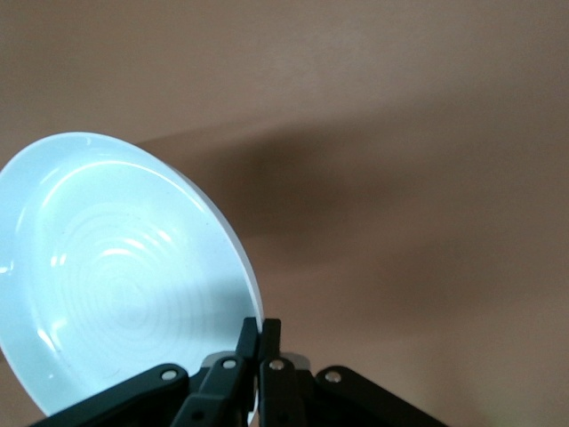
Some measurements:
Tell me the distance from the viewpoint to the plate at <116, 276>. Give it in inches. ~7.5 inches.
Tell me the distance from the viewpoint to point <324, 108>. Give it in inches. ~17.7 inches.
Tell me the distance from the viewpoint to point <56, 233>. Give it in inches. ~7.7 inches.
Tell me the distance from the viewpoint to point <447, 213>. Give it in inches. ~18.6 inches.
